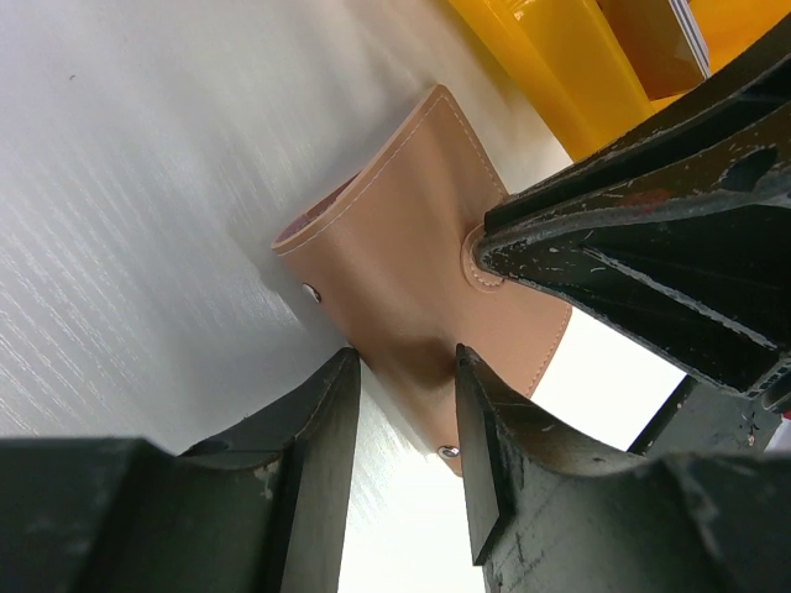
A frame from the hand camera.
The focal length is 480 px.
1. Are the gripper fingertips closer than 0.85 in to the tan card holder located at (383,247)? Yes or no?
no
